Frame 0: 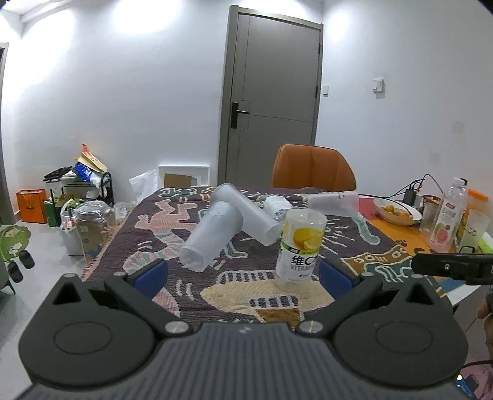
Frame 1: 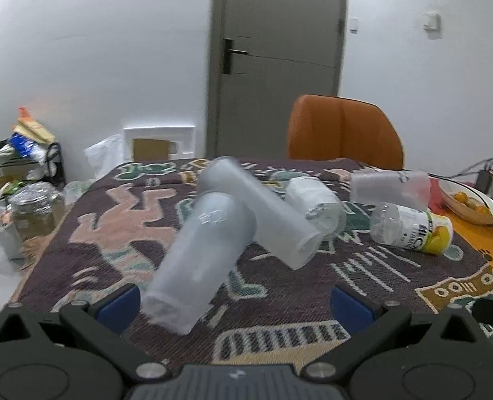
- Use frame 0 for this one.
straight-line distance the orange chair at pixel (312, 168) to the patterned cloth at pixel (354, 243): 69.6cm.
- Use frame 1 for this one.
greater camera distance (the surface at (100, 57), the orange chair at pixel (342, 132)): The surface at (100, 57).
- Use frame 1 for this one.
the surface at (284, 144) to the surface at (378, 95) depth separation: 52.8cm.
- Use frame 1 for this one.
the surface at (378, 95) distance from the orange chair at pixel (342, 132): 67.4cm.
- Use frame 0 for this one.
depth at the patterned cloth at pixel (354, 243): 50.6cm.
